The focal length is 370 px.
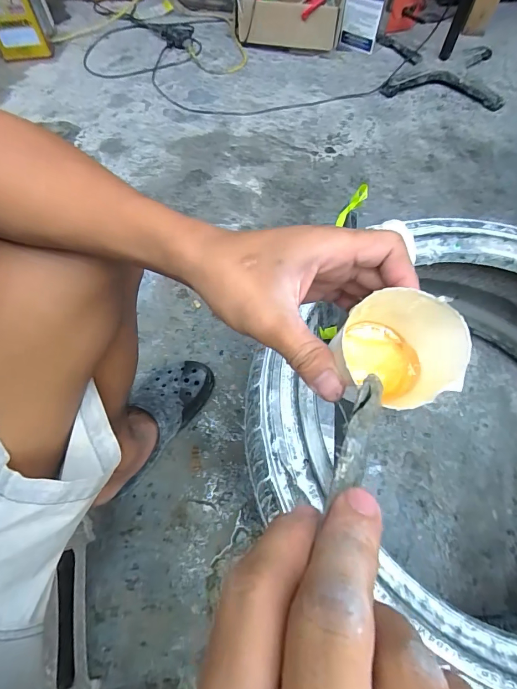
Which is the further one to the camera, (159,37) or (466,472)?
(159,37)

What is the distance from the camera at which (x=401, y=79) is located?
47.43 inches

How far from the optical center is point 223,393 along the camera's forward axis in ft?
2.408

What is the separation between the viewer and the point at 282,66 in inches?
49.55

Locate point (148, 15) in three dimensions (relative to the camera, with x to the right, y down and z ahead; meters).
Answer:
(-0.441, -1.316, 1.435)

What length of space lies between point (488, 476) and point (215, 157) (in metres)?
1.000

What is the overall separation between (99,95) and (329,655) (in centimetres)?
149.5

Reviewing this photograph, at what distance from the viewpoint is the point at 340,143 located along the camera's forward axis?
3.568 ft

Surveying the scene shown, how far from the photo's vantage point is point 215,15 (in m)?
1.394

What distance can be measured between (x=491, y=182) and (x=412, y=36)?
0.773m

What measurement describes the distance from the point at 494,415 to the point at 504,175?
2.475ft

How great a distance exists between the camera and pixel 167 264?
240 mm

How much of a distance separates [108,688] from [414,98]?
1.636 metres

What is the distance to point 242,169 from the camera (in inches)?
40.71

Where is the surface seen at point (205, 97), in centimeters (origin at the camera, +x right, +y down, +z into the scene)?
(-17.2, -80.3, 117.3)

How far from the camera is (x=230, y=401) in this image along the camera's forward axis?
0.724 m

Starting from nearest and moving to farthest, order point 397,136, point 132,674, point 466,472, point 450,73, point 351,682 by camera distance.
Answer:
point 351,682
point 132,674
point 466,472
point 397,136
point 450,73

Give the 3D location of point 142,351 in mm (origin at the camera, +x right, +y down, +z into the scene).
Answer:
(-241, 12, 777)

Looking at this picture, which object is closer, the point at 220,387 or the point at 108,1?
the point at 220,387

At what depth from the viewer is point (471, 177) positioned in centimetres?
102.7

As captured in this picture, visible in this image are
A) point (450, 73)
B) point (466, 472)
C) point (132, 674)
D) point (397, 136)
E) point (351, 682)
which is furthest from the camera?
point (450, 73)

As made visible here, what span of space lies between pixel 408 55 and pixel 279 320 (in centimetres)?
150.4
